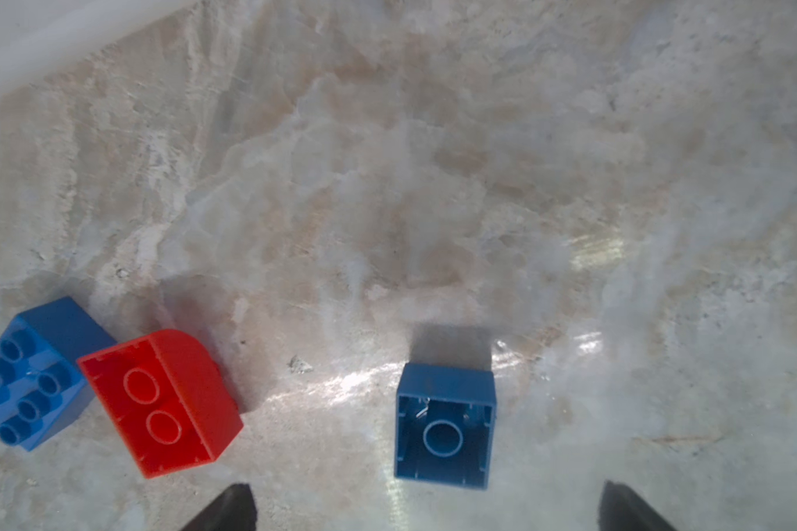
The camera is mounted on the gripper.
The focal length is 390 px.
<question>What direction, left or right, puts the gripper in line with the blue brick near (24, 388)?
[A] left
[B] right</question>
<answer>[A] left</answer>
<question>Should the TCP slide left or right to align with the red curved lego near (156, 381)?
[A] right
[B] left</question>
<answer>[B] left</answer>
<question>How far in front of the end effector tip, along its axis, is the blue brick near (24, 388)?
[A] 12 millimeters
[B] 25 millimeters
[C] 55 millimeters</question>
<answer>[C] 55 millimeters</answer>
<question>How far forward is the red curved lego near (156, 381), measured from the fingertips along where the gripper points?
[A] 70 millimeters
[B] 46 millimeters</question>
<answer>[B] 46 millimeters</answer>
